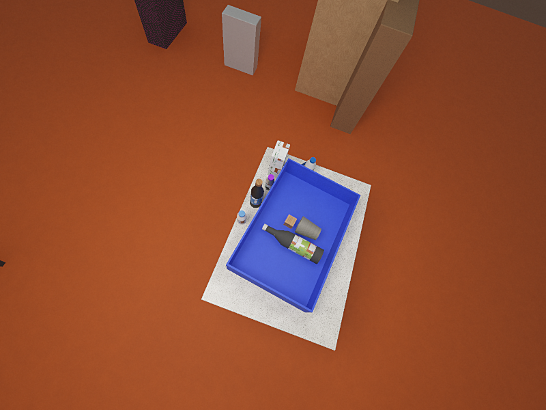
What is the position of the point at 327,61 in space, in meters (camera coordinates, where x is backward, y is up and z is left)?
(-2.372, 1.286, -0.488)

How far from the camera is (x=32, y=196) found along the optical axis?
2.025 meters

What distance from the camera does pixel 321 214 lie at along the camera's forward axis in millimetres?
1355

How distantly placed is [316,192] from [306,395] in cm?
138.4

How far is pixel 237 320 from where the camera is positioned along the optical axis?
1.879 metres

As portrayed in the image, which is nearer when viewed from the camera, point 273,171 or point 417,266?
point 273,171

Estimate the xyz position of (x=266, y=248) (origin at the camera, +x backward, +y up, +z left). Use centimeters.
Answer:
(-125.2, -20.6, 3.1)

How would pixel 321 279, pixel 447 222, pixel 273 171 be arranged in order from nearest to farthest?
pixel 321 279
pixel 273 171
pixel 447 222

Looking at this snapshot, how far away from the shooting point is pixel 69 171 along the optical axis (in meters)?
2.137

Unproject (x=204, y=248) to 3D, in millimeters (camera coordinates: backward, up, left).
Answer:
(-2040, -335, 531)

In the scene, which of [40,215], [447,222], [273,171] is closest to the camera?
[273,171]

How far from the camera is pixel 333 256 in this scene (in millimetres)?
1161

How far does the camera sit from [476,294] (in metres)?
2.176

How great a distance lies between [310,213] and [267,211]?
0.225m

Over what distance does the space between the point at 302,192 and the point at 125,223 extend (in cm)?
146.4

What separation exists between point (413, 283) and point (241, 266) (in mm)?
1630

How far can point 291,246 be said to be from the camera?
3.957 feet

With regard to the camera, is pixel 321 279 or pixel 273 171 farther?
pixel 273 171

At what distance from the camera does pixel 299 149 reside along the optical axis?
249.8cm

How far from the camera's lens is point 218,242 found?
2.071 metres

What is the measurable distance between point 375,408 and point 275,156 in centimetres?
182.6

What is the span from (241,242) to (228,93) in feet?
6.553
